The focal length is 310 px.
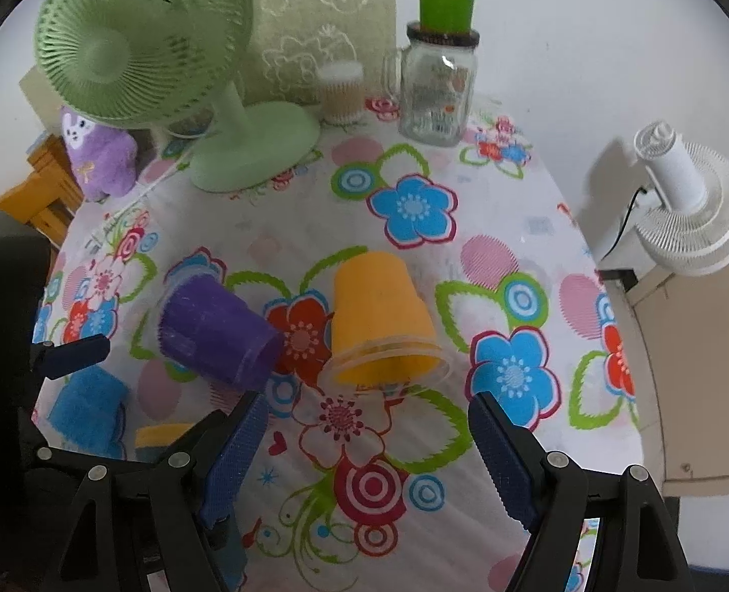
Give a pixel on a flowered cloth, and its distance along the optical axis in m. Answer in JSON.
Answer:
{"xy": [516, 220], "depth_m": 0.269}

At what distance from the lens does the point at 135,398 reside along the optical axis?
21.1 cm

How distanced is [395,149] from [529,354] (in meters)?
0.254

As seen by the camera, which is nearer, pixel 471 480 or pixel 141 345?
pixel 471 480

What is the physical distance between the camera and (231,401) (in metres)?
0.209

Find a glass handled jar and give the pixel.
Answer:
(435, 100)

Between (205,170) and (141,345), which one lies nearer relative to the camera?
(141,345)

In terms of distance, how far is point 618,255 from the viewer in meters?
0.846

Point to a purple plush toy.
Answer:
(100,155)

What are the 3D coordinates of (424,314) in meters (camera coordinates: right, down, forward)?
(0.034, 0.010, 0.175)

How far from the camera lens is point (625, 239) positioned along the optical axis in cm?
74.9

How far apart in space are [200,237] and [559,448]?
371 mm

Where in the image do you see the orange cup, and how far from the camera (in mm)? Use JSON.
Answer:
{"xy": [375, 316], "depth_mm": 167}

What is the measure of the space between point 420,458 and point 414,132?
32.1 centimetres

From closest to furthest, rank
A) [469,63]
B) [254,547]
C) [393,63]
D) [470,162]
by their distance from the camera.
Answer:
[254,547], [469,63], [470,162], [393,63]

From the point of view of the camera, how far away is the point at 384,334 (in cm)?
15.8

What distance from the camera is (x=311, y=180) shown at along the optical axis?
0.999ft

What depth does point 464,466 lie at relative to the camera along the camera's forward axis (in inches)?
7.09

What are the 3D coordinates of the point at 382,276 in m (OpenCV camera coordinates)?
(0.011, -0.012, 0.189)

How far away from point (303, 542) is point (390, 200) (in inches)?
11.58

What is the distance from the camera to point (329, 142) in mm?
335

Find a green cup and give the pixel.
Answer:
[446, 8]

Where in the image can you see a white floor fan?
(688, 205)
